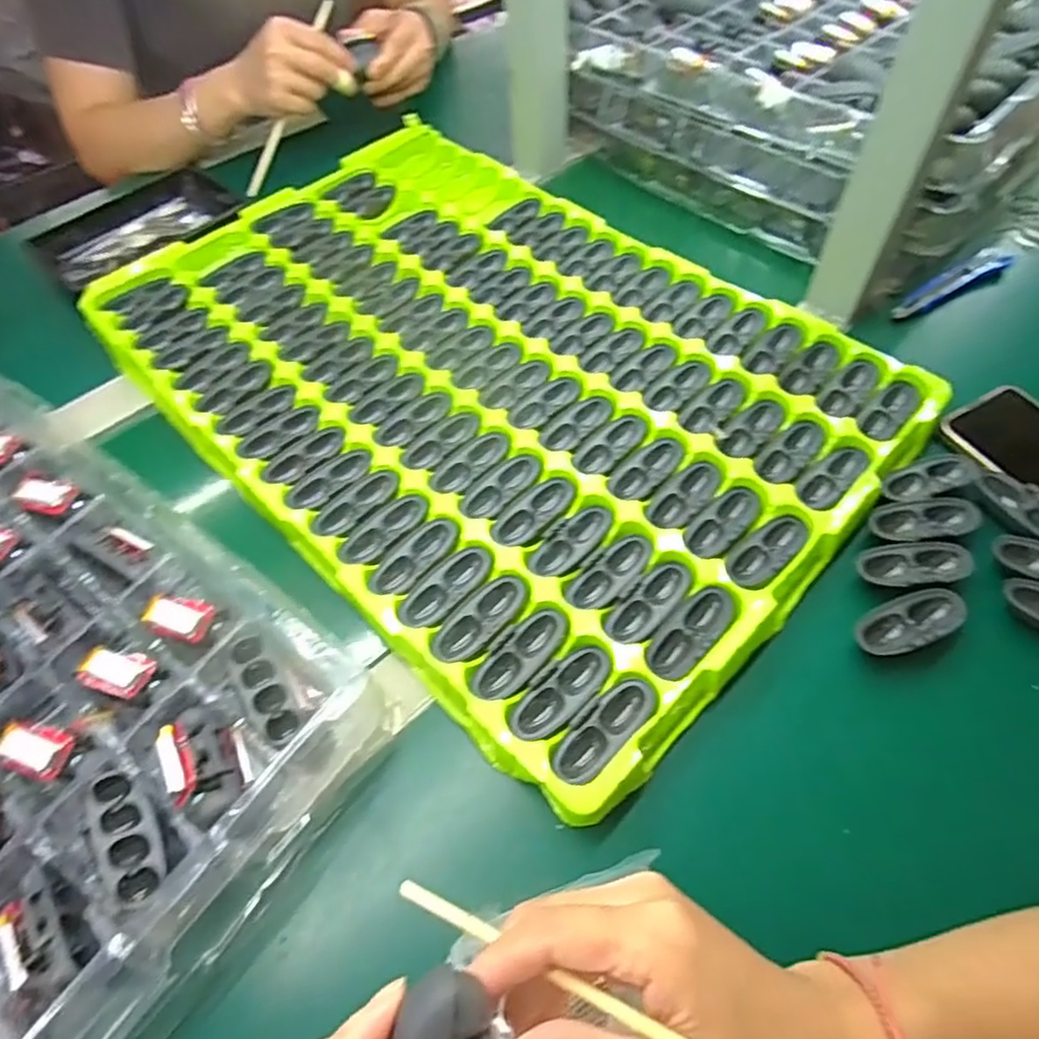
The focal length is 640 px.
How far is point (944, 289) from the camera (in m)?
0.54
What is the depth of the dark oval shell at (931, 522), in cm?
40.4
